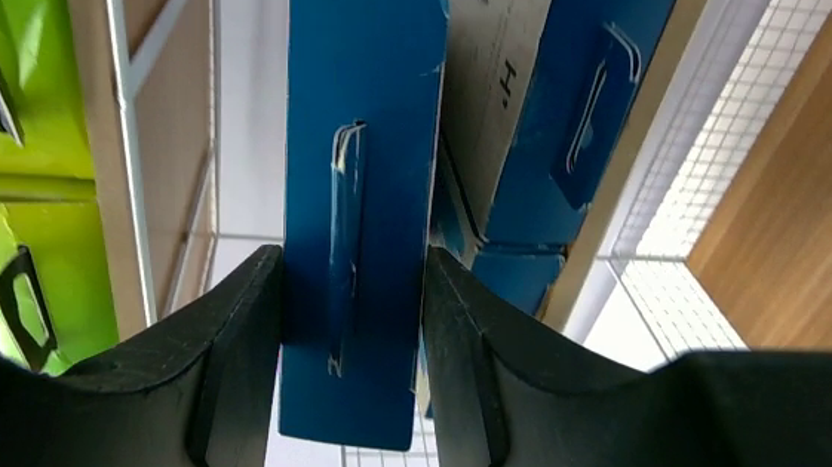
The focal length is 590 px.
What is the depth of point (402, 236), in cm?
13.0
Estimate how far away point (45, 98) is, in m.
0.17
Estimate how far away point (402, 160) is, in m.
0.13
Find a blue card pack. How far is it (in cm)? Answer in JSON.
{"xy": [365, 34], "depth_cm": 12.0}
